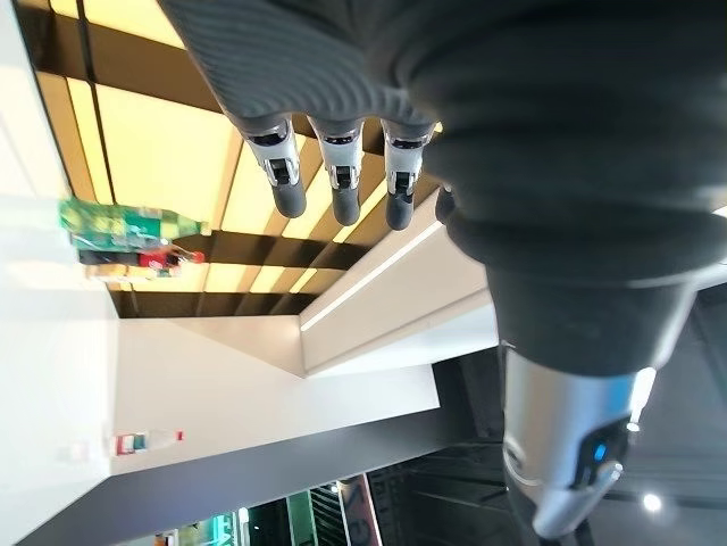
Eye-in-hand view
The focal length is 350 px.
Q: If you measured straight from the point at (314, 79) to the point at (205, 416) with a ruler, what would you get? Report lengths in inches. Answer in JSON.
A: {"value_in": 55.4}
Q: More than 1.3in between the camera and the point at (495, 284)? Answer in JSON.
A: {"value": true}
Q: How far apart are the point at (155, 238) and the point at (33, 339) in real space, point to point? Report lengths in inches. Answer in JSON.
A: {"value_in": 9.4}
